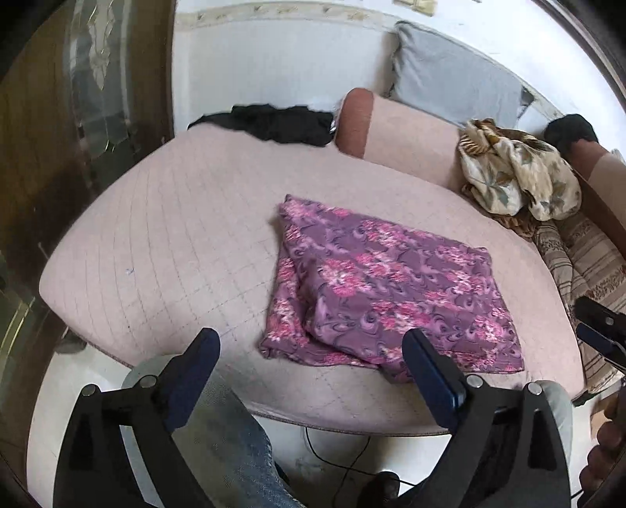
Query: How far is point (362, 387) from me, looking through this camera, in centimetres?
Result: That's 27 cm.
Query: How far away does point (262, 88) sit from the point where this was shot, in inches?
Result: Somewhere near 32 in.
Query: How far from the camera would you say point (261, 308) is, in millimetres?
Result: It's roughly 317 mm from the lens.
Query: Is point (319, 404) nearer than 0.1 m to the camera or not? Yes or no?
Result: No.
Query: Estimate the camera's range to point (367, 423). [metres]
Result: Close to 0.24 m.
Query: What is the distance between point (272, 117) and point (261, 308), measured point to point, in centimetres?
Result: Just about 62 cm.
